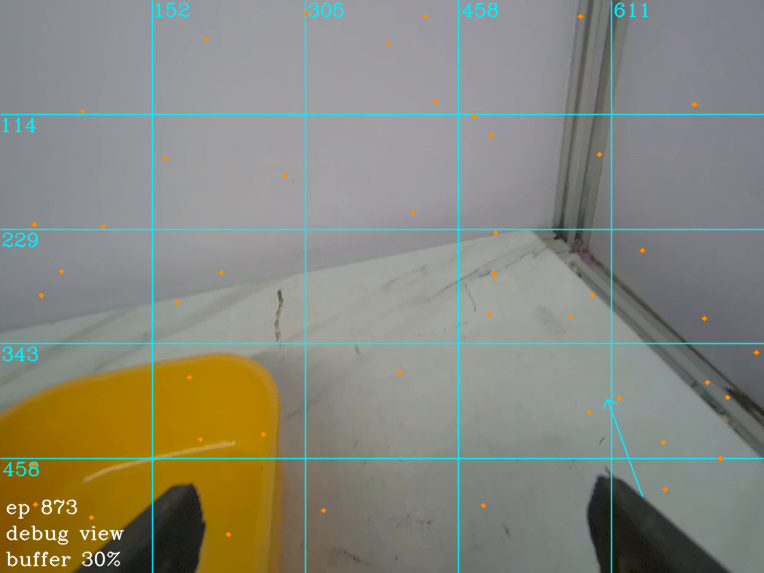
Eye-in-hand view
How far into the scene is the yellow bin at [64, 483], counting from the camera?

0.241 metres

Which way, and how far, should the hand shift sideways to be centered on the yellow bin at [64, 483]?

0.188 metres to the left

